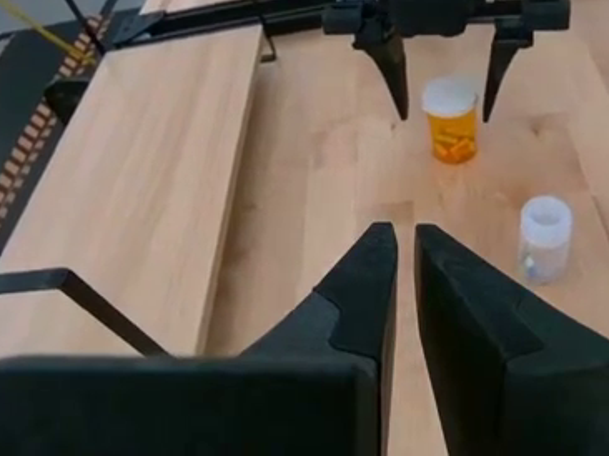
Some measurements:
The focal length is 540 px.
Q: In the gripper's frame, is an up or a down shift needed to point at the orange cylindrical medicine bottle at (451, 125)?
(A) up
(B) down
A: B
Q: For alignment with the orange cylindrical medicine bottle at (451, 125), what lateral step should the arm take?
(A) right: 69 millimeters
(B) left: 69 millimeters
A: A
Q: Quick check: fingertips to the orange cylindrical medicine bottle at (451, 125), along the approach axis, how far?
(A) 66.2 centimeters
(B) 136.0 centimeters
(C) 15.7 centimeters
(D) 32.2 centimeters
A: D
